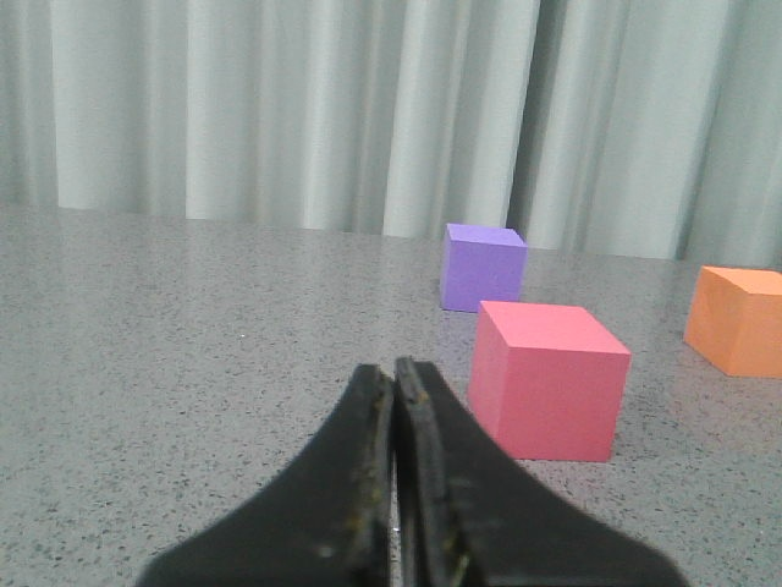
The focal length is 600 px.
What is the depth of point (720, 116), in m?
0.722
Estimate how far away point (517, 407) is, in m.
0.291
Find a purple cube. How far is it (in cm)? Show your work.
Location: (484, 267)
Edge pixels: (443, 266), (523, 273)
Size in the image = sqrt((523 - 443)^2 + (273 - 266)^2) = 80 px
Real size: about 6.5 cm
Depth = focal length * real size / size in the image = 600 * 6.5 / 80 = 48.8 cm
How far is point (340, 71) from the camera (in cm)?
66.7
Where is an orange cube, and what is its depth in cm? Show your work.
Location: (737, 322)
Edge pixels: (731, 374), (737, 268)
Size in the image = sqrt((737 - 731)^2 + (374 - 268)^2) = 106 px
Real size: about 8.0 cm
Depth = focal length * real size / size in the image = 600 * 8.0 / 106 = 45.3 cm
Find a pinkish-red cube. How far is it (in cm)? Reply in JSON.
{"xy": [546, 379], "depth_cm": 28.6}
